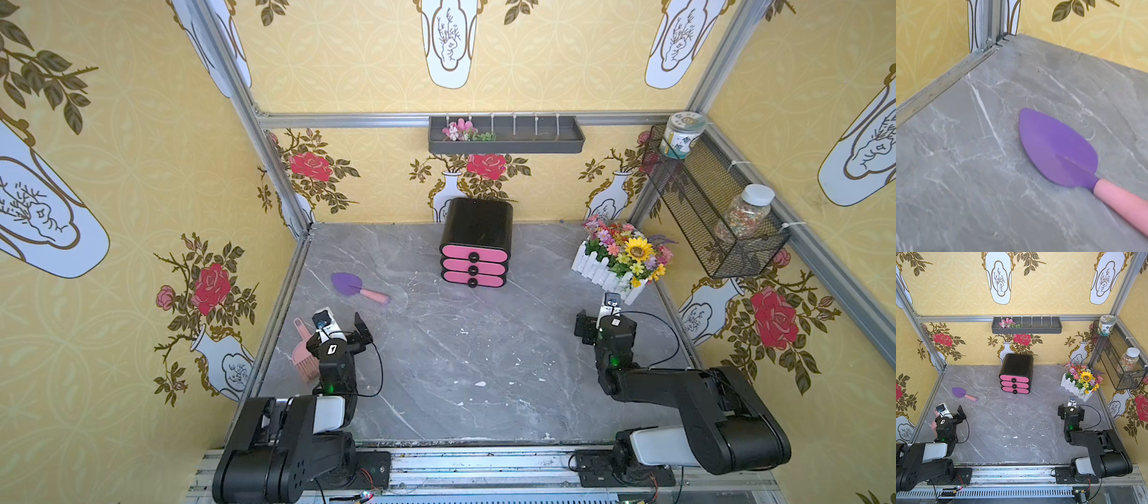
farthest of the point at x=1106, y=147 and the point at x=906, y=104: the point at x=906, y=104
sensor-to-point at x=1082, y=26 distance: 0.51 metres
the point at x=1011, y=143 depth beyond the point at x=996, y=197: 0.06 metres
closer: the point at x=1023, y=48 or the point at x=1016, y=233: the point at x=1016, y=233
